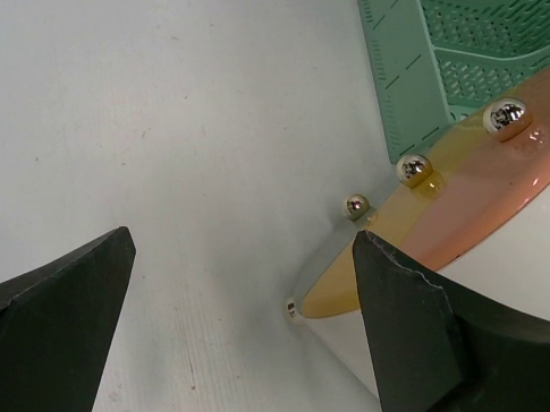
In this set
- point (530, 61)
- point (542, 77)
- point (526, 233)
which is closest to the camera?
point (526, 233)

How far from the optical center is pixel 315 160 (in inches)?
17.15

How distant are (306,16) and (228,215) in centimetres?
26.3

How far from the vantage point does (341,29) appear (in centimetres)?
51.1

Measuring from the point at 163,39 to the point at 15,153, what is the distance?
17.4 centimetres

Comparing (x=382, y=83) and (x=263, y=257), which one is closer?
(x=263, y=257)

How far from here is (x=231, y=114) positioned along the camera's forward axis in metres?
0.419

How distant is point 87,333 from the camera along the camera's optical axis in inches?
4.42

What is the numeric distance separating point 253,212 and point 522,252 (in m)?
0.247

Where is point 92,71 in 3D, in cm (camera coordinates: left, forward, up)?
(16.1, 38.2, 11.9)

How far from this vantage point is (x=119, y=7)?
41.3 centimetres

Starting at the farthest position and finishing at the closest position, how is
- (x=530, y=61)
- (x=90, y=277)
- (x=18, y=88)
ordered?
(x=530, y=61) > (x=18, y=88) > (x=90, y=277)

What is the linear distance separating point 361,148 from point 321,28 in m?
0.152

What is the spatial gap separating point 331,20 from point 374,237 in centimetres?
43.5

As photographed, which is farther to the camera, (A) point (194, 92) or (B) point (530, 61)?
(B) point (530, 61)

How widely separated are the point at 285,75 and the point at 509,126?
0.905ft

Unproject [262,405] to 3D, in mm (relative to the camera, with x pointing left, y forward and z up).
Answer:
(10, 341, -152)

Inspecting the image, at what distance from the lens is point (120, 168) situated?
0.363 metres

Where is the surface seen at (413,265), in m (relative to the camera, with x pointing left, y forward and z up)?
(-0.035, 0.113, -0.015)

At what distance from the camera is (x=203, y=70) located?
0.424m

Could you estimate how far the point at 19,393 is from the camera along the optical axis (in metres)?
0.080

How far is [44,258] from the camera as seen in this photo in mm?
320

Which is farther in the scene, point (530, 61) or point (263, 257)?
point (530, 61)
